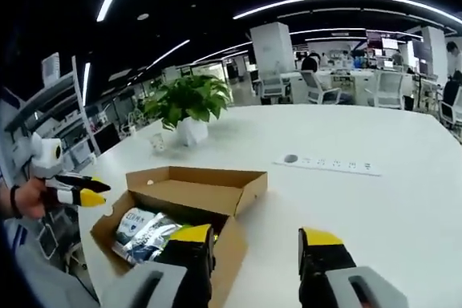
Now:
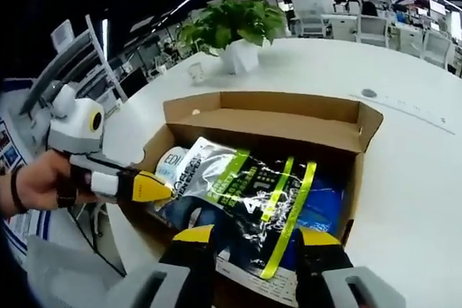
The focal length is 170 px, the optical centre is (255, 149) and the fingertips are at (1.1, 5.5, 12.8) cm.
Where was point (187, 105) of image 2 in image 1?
[143, 176]
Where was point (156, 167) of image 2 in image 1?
[120, 221]
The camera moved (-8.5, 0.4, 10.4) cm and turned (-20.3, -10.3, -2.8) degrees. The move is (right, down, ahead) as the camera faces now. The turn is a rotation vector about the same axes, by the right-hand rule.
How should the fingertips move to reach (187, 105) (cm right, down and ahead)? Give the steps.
Same point in image 1: (143, 176)
Lens distortion: too large to triangulate
Depth ≈ 30.1 cm
Right of the camera ≈ -13.2 cm
Down from the camera ≈ -8.6 cm
Offset = (right, down, depth) - fingertips = (-13.2, -8.6, 30.1) - (1.1, 5.5, 12.8) = (-14.3, -14.1, 17.3) cm
Is that point where the fingertips would close? no
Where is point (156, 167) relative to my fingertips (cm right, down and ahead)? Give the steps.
Same point in image 1: (120, 221)
Lens distortion: too large to triangulate
Depth ≈ 23.6 cm
Right of the camera ≈ -15.6 cm
Down from the camera ≈ 2.7 cm
Offset = (right, down, depth) - fingertips = (-15.6, 2.7, 23.6) - (1.1, 5.5, 12.8) = (-16.7, -2.8, 10.8) cm
Is that point where the fingertips would close? no
